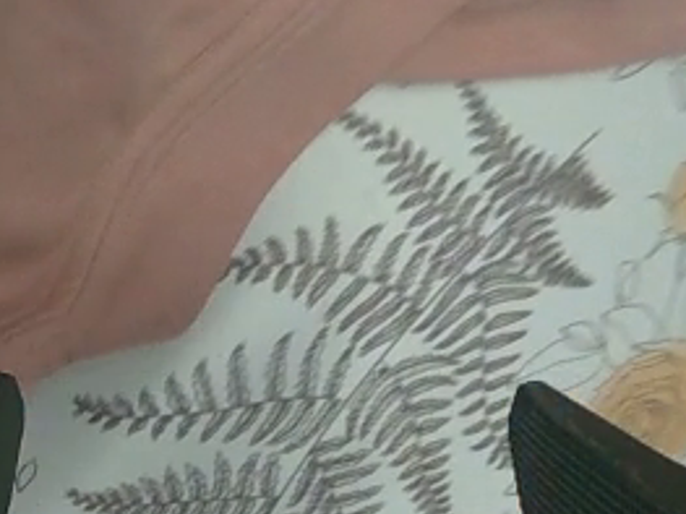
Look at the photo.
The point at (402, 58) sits 190mm from the camera.
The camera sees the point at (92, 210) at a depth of 177mm.
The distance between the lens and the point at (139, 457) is 197mm.
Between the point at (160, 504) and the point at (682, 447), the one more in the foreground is the point at (160, 504).
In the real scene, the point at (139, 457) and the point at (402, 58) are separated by 91mm, point to point.
